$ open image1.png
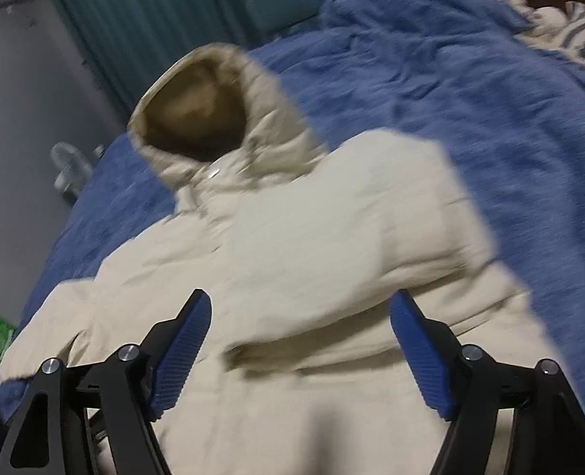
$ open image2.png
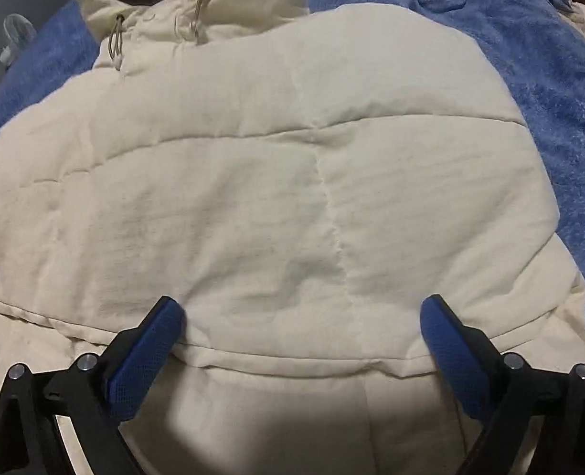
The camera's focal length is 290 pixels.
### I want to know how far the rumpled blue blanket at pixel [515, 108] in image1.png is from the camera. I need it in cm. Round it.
30

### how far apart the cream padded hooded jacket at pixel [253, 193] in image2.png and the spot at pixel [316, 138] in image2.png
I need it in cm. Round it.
4

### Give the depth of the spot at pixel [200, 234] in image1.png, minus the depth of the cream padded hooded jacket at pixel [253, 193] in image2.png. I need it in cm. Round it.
28

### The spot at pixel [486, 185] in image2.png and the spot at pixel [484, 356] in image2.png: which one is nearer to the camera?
spot at pixel [484, 356] in image2.png

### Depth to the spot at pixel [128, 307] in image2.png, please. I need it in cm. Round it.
11

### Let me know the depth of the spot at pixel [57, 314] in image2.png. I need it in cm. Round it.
11

